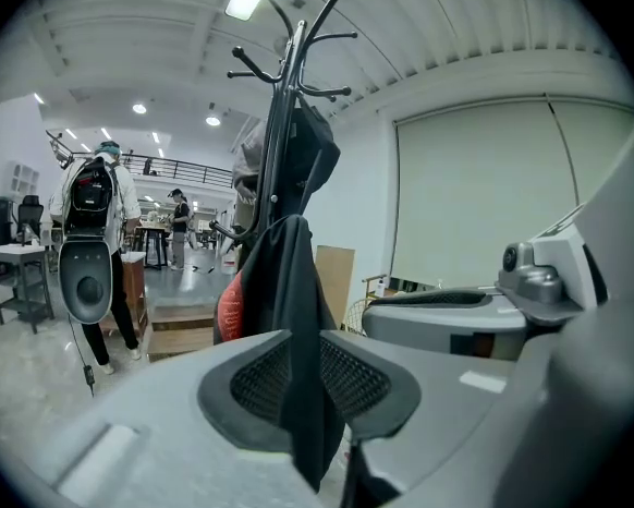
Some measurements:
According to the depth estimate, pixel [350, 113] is 1.75 m from the camera.
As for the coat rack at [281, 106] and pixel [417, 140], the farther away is pixel [417, 140].
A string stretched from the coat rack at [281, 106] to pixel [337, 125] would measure 2.31 m.
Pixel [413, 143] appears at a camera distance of 1.51 m.
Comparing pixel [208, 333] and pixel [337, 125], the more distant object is pixel [337, 125].
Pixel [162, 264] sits 2.36 m from the camera.
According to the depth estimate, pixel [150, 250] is 2.28 m from the camera.
